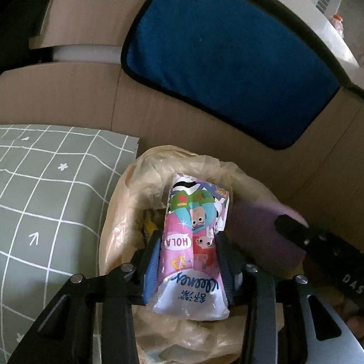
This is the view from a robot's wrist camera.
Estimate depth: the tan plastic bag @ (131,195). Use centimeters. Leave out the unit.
13
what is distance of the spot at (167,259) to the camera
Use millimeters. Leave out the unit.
95
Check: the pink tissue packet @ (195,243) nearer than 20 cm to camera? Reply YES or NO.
YES.
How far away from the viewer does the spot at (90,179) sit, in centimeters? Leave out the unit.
18
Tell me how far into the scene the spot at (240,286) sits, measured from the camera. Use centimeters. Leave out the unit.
7
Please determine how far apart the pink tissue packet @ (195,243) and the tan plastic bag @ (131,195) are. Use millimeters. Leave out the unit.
64
